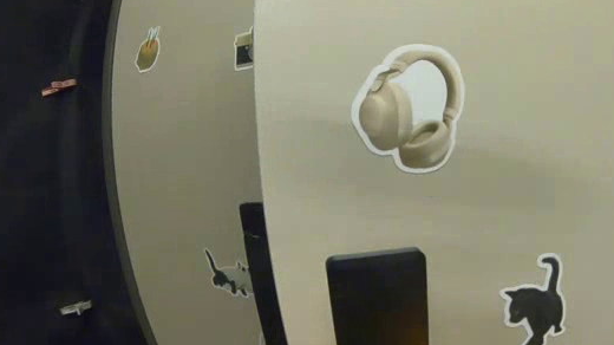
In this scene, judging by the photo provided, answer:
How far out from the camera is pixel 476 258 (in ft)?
0.416

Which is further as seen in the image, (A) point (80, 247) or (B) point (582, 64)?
(A) point (80, 247)

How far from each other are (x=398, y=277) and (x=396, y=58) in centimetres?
8.7

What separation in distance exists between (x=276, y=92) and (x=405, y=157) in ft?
0.180

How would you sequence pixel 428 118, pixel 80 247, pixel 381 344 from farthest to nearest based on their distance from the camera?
pixel 80 247
pixel 428 118
pixel 381 344

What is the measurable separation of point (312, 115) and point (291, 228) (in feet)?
0.158

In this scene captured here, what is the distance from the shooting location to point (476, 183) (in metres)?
0.126

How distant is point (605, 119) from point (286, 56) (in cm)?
12.9

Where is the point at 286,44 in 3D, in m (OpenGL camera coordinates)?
(-0.010, 0.056, -0.138)

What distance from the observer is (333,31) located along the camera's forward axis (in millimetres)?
135

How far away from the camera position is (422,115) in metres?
0.129

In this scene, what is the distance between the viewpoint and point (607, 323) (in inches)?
4.61

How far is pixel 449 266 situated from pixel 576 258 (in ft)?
0.181

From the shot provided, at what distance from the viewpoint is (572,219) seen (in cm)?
11.9

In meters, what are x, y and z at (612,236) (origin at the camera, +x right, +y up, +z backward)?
(0.123, -0.029, -0.115)

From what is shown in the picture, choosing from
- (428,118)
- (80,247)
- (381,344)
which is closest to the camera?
(381,344)

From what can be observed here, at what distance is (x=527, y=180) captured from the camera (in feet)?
0.399

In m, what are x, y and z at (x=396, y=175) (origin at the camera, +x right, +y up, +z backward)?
(0.032, -0.001, -0.133)

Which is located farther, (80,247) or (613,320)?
(80,247)

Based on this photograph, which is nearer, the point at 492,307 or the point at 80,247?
the point at 492,307

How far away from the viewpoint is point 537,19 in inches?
4.56

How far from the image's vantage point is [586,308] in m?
0.119
